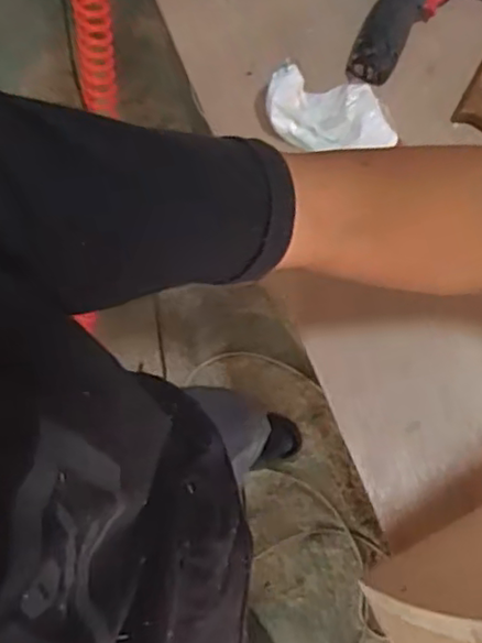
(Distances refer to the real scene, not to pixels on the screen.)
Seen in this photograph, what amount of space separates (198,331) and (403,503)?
91.0 cm

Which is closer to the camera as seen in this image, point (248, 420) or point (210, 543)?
point (210, 543)

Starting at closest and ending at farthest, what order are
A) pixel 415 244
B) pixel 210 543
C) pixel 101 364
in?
1. pixel 415 244
2. pixel 101 364
3. pixel 210 543

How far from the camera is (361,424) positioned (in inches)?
29.68

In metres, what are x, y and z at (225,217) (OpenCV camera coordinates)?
(-0.007, -0.046, 0.308)

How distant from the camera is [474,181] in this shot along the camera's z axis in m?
0.33

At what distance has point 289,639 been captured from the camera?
4.726 feet

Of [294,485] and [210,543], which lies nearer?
[210,543]

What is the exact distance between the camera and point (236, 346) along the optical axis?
5.190ft

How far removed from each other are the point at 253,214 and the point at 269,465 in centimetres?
127.0

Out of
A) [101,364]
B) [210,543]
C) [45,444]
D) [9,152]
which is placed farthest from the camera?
[210,543]

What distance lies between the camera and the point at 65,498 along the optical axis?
0.30 metres

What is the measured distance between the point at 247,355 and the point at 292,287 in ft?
0.59

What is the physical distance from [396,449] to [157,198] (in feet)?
1.70

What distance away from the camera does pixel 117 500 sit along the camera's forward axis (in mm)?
374

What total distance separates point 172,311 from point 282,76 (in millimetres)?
899

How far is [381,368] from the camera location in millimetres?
754

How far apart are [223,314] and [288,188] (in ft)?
4.09

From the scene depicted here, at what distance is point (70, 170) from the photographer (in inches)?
11.31

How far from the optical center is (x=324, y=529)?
1.48 metres

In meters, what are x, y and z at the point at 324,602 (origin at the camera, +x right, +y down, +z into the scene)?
(0.170, 0.569, 1.450)

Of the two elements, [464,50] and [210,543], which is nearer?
[210,543]

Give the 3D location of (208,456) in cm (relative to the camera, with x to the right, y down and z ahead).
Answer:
(-2.8, 11.9, 63.1)
